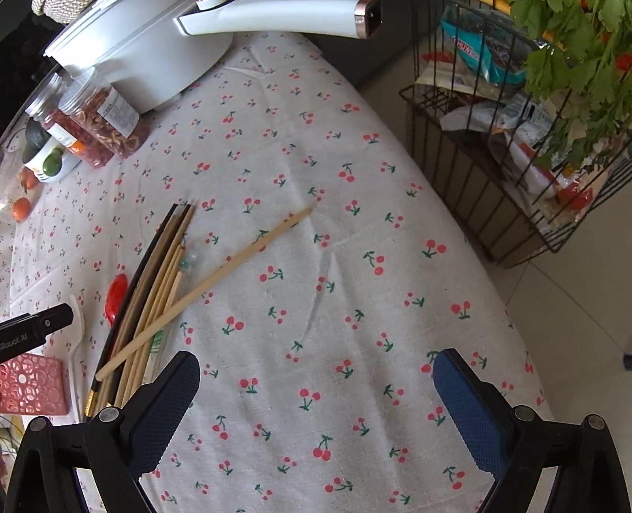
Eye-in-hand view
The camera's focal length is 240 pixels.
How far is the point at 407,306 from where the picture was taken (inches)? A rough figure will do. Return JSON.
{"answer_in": 7}
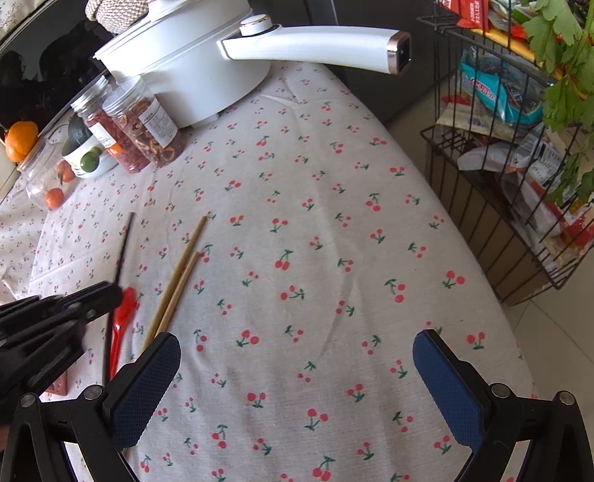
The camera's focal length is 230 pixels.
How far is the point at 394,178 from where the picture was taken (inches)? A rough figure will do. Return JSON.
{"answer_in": 9}
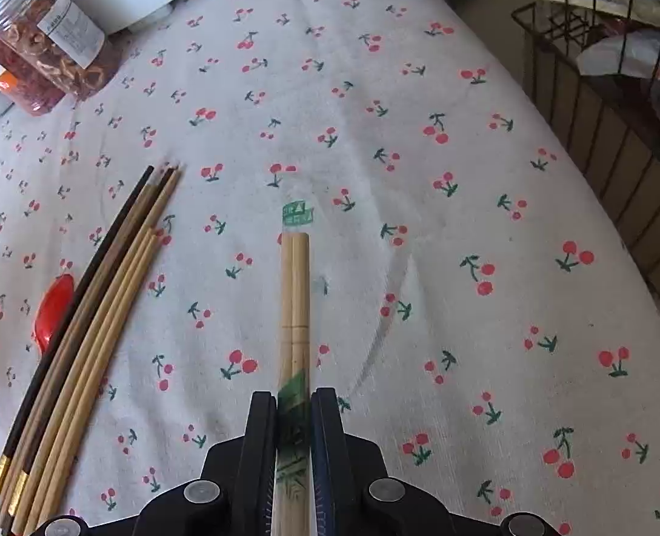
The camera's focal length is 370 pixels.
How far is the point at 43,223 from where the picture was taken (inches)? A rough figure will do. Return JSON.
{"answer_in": 11}
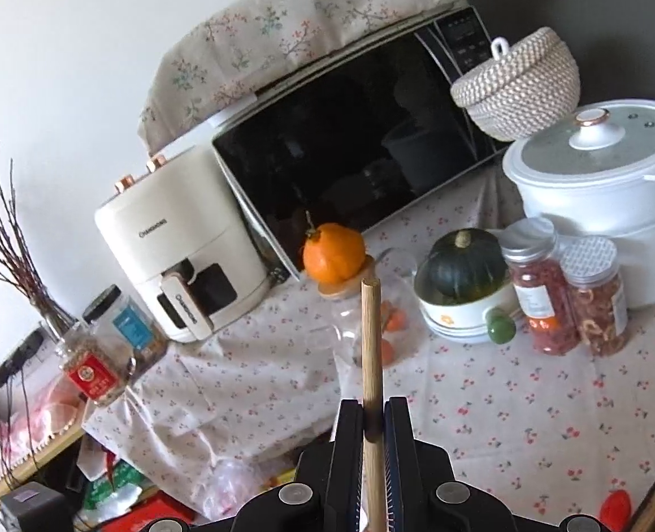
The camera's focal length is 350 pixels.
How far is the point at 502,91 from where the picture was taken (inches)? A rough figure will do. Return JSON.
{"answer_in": 17}
